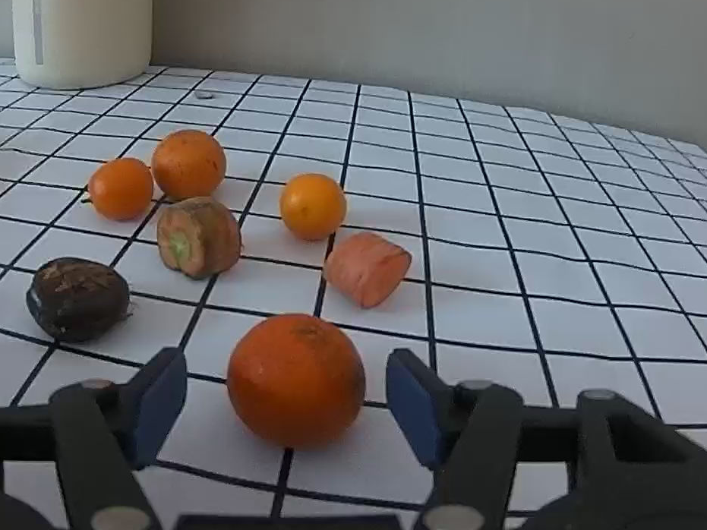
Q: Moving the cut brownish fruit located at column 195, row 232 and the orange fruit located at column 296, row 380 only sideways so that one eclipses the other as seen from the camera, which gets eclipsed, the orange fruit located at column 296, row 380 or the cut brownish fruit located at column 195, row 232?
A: the cut brownish fruit
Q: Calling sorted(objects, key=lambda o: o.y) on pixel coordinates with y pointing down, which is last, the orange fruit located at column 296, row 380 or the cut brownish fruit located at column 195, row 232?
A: the orange fruit
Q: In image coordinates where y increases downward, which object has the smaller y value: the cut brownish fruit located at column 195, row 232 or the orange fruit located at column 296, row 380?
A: the cut brownish fruit
